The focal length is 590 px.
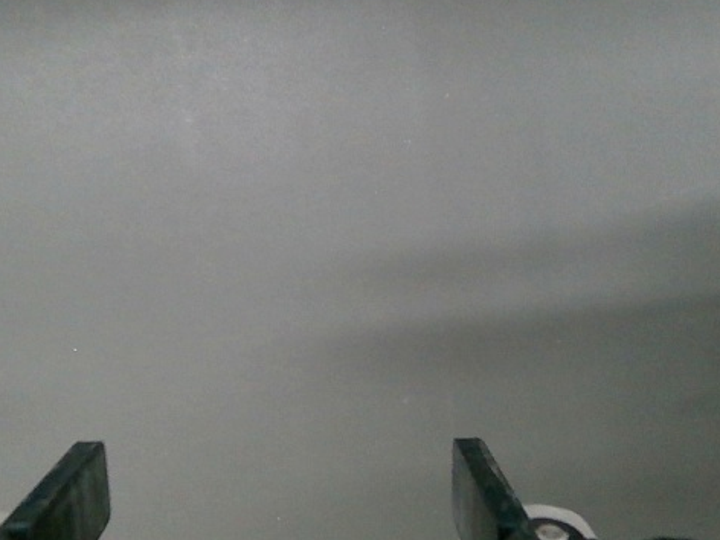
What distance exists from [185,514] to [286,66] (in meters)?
0.456

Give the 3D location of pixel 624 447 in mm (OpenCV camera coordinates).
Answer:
(261, 176, 606)

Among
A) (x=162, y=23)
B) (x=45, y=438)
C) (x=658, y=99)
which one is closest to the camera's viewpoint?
(x=162, y=23)

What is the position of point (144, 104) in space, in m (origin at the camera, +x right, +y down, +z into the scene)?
(-0.194, -0.149, 0.516)

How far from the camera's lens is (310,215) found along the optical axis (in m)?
0.544

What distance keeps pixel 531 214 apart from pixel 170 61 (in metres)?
0.354

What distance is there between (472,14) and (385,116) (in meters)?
0.114

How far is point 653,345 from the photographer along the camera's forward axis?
1.921 ft

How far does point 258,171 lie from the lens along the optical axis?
20.98 inches

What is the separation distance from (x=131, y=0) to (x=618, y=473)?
64.4 cm

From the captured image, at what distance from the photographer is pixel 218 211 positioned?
539 mm

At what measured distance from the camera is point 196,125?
1.712 feet

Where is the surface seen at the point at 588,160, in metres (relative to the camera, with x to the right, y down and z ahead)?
(0.205, -0.099, 0.545)

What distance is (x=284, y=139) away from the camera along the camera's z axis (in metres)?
0.528

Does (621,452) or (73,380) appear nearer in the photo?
(73,380)

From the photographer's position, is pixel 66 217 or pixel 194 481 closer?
pixel 66 217

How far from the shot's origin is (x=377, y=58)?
51.7cm

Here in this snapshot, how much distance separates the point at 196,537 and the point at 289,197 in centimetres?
36.7

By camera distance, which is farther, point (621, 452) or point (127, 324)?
point (621, 452)

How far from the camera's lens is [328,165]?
535 millimetres

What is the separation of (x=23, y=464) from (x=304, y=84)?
18.61 inches

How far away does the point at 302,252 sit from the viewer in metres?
0.551

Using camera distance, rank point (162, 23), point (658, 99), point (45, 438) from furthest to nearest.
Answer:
point (45, 438), point (658, 99), point (162, 23)
